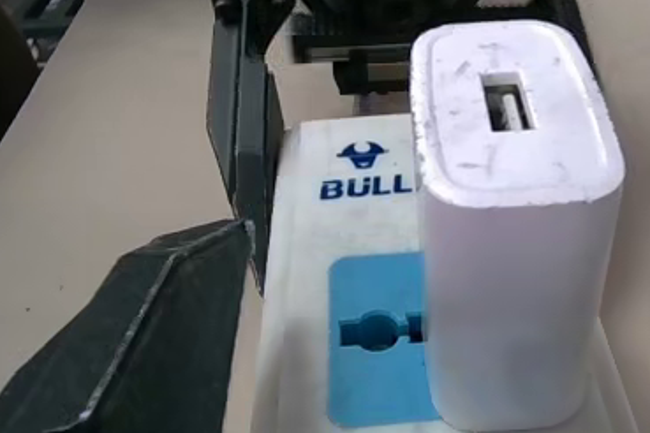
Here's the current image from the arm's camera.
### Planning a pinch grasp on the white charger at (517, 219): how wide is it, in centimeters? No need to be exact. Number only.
2

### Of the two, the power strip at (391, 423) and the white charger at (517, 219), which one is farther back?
power strip

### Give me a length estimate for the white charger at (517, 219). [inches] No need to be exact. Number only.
2

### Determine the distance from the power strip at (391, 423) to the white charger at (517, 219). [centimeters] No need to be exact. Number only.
4

